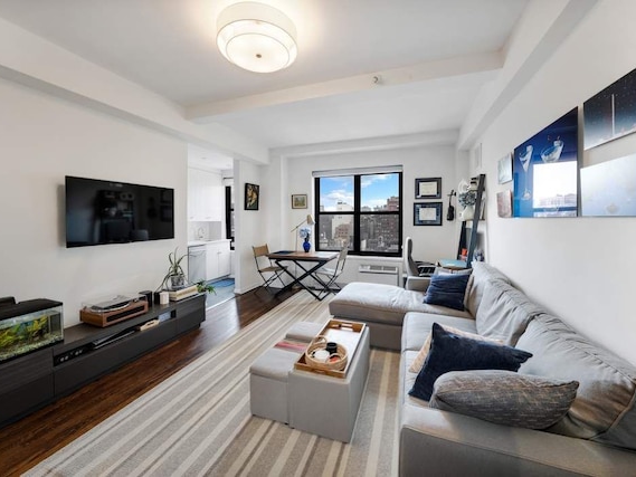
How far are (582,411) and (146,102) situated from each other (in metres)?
3.87

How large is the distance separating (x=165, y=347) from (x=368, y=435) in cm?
219

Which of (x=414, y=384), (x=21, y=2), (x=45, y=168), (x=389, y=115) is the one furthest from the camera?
(x=389, y=115)

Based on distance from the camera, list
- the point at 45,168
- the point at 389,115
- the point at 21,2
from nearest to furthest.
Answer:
1. the point at 21,2
2. the point at 45,168
3. the point at 389,115

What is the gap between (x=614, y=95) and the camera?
112 centimetres

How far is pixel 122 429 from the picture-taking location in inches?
68.4

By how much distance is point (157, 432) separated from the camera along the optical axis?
5.60ft

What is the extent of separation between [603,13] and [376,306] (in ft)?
7.71

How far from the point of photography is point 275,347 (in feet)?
6.68

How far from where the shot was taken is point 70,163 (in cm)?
254

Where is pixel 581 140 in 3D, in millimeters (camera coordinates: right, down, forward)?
(1324, -493, 1359)

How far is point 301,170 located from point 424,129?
234 centimetres

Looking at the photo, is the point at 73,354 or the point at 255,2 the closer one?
the point at 255,2

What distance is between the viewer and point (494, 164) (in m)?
2.78

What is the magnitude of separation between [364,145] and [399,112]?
3.79ft

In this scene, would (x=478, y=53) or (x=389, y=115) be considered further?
(x=389, y=115)

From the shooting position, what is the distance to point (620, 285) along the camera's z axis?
1.13 metres

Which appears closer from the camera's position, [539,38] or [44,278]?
[539,38]

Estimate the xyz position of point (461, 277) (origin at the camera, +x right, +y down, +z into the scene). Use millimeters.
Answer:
(1402, 382, 2678)

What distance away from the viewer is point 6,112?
2150mm

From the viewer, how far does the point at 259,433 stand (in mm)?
1679

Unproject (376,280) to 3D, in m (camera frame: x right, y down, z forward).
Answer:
(1.02, 0.74, 4.79)

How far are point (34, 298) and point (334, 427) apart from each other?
2.59 m
